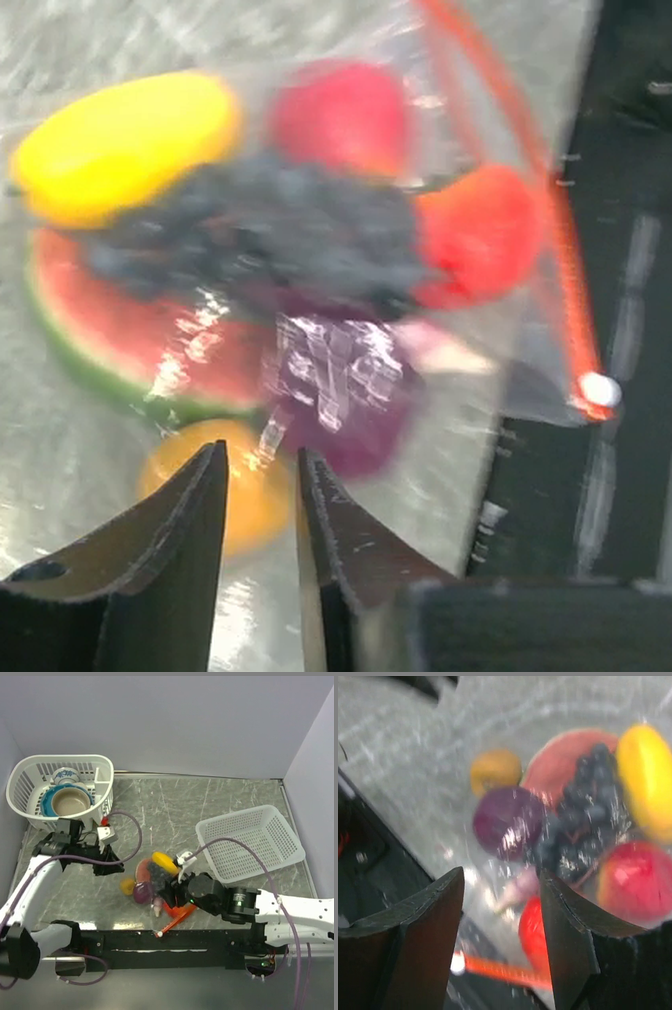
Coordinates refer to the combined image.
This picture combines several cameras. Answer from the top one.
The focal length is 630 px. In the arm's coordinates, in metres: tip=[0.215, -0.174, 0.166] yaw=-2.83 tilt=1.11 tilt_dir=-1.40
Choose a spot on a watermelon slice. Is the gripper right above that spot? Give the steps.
Watermelon slice: pixel (121, 327)
Going straight down, the gripper lands at: (186, 488)
Error right in the picture ≈ -0.035 m
Error up in the picture ≈ 0.067 m
Picture right, in the arm's axes = (cos(yaw), sin(yaw)) = (cos(-2.83), sin(-2.83)) = (-0.952, -0.307)
Picture up, in the arm's axes = (-sin(yaw), cos(yaw)) = (0.307, -0.952)
Move = error right × picture right + error up × picture up = -0.035 × (-0.952, -0.307) + 0.067 × (0.307, -0.952) = (0.054, -0.053) m
New position = tip + move = (0.215, -0.174) + (0.054, -0.053) = (0.269, -0.227) m
Length of the move = √(0.054² + (-0.053)²) = 0.076 m
Lined up (within 0.02 m)? 0.076 ≥ 0.02, so no
